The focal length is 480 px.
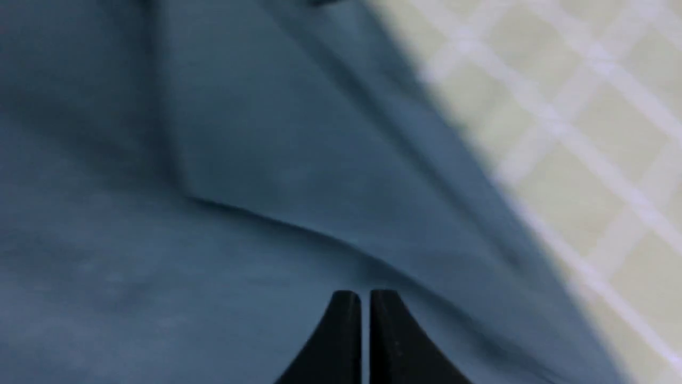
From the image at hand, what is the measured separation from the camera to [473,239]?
18.4cm

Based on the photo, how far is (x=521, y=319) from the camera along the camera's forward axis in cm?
18.3

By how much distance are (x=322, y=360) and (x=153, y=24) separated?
14.6cm

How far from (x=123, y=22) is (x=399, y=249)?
13.1cm

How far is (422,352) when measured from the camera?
3.35 inches

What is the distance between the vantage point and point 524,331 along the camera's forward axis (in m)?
0.18

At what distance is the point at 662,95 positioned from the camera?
0.20 meters

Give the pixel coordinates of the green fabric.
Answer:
(213, 240)

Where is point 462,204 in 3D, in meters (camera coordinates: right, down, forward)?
(0.043, 0.001, 0.184)

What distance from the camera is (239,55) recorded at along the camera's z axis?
18.2cm

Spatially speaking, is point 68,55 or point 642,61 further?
point 642,61

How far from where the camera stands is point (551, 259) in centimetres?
18.6

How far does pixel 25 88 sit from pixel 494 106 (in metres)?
0.17

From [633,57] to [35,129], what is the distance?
23.0 centimetres

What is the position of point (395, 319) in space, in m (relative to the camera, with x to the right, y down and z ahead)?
(0.009, 0.024, 0.097)

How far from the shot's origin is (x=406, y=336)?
0.09 meters

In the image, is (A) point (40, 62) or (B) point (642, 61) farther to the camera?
(B) point (642, 61)
